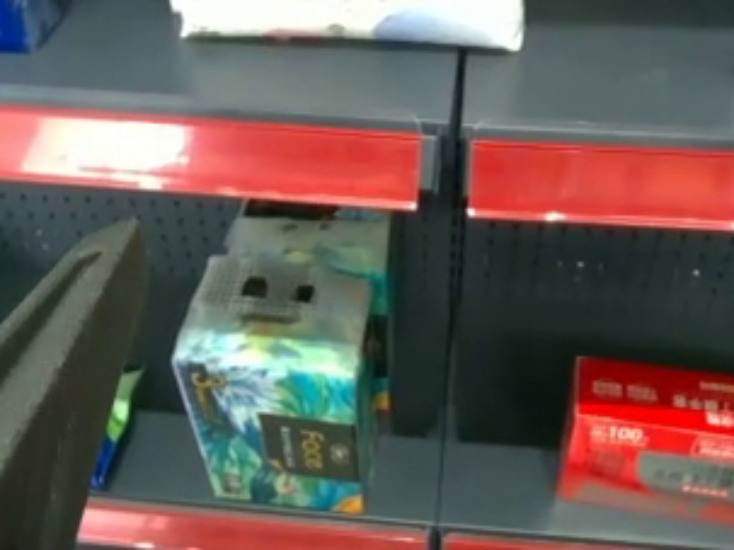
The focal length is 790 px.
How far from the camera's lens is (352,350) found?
1.866 feet

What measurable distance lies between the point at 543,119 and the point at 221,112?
164 millimetres

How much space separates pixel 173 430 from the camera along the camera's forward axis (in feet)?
2.382

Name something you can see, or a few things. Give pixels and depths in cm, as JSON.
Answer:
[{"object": "teal box", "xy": [277, 379], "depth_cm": 56.4}, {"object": "red box", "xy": [686, 437], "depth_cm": 61.0}]

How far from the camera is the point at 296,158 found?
41.0 centimetres

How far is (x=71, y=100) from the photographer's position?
42.0 centimetres

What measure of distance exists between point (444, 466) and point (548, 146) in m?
0.395

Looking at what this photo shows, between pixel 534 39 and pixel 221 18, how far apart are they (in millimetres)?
183

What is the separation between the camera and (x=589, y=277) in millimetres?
746

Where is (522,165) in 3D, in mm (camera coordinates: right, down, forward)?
(79, -55, 402)

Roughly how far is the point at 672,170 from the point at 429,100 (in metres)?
0.129

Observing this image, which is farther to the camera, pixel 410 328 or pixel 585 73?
pixel 410 328

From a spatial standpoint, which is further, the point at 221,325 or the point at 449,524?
the point at 449,524

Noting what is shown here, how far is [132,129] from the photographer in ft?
1.369

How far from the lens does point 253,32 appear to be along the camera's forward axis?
46.3 centimetres

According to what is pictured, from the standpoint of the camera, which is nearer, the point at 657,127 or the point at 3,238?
the point at 657,127

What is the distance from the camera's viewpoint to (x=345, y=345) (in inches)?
22.50

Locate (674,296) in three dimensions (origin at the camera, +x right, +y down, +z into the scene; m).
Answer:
(0.293, 0.021, 0.748)
